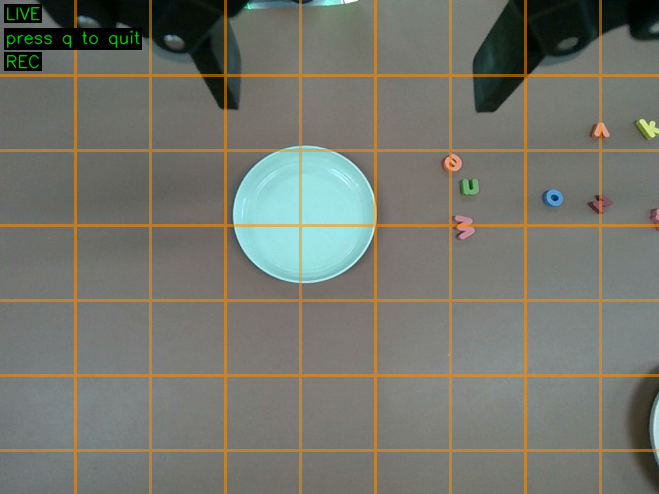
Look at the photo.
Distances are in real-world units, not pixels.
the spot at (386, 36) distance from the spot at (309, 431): 605 millimeters
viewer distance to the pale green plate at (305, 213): 572 millimeters
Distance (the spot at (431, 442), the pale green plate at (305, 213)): 349 millimeters
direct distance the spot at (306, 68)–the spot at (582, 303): 536 millimeters
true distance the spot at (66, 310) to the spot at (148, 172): 222 millimeters
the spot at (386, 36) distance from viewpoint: 640 millimeters
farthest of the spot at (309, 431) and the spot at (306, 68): the spot at (306, 68)
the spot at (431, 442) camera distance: 514 millimeters
